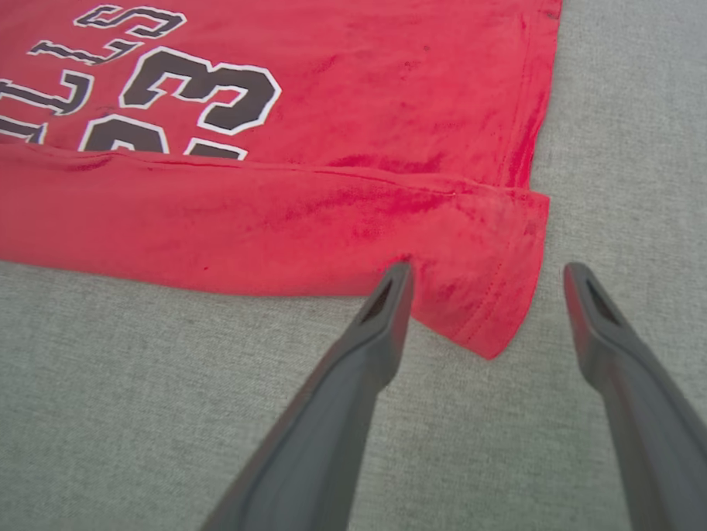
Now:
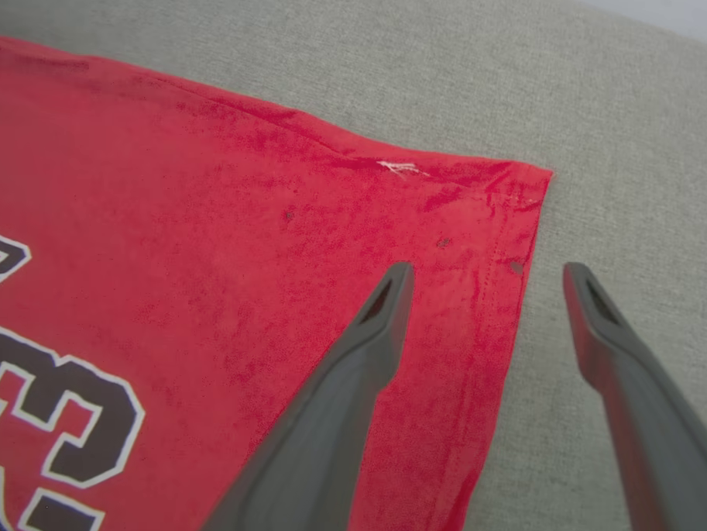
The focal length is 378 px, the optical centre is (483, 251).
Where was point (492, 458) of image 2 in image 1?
hidden
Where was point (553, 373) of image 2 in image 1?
[643, 267]
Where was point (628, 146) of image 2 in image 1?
[681, 63]
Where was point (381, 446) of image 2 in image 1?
[482, 340]
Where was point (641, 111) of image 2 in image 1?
[688, 33]
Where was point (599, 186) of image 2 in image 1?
[660, 99]
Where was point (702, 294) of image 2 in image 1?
out of view
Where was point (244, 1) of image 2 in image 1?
out of view
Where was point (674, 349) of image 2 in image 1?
out of view
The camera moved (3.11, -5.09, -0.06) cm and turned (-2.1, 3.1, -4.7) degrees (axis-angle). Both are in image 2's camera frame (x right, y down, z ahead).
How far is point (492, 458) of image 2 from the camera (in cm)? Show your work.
Same point in image 1: hidden, so can't triangulate
Depth by eye ≈ 16.3 cm
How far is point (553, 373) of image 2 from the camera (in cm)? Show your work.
Same point in image 1: (643, 267)
Lens distortion: small
Without the rotation = (643, 267) rotated by (2.1, -3.1, 4.7) degrees = (618, 265)
Disparity in y = 265 - 373 = -108 px
Pixels from centre = 265 - 251 = 14 px
Depth = (focal length · move down - pixels from centre · move ahead) / disparity = (378 · (-5.09) - 14 · (-0.06)) / (-108) = (-1924.02 - (-0.84)) / (-108) = -1923.18 / (-108) = 17.8 cm
